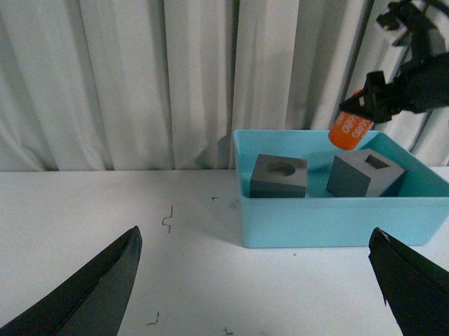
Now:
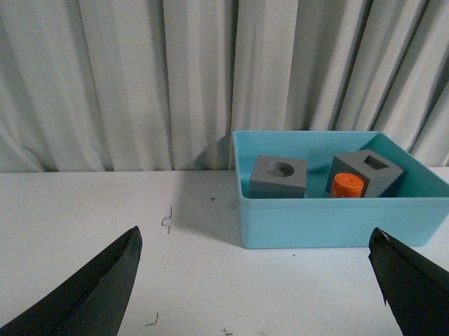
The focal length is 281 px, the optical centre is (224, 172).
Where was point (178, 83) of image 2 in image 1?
[179, 82]
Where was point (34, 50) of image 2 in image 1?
[34, 49]
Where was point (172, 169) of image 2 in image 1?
[173, 168]
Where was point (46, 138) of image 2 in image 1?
[47, 138]
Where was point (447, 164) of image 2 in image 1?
[447, 164]
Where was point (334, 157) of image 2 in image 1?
[335, 156]
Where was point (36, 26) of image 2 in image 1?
[37, 25]
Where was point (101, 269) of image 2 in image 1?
on the gripper
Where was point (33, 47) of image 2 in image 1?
[33, 46]
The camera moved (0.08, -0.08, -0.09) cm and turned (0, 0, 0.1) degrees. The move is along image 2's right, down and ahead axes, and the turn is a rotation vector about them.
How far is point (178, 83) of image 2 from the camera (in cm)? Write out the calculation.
In image 1: (179, 82)
Lens distortion: small
Without the rotation = (179, 82) rotated by (0, 0, -0.1) degrees = (179, 82)
Shift in x = 179 - 178 = 1 px, too small to triangulate
Estimated depth ≈ 51.3 cm
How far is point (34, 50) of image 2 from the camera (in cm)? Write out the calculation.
In image 1: (34, 49)
Lens distortion: small
Without the rotation = (34, 49) rotated by (0, 0, -0.1) degrees = (34, 49)
Shift in y = 49 - 50 = -1 px, too small to triangulate
Estimated depth ≈ 47.6 cm
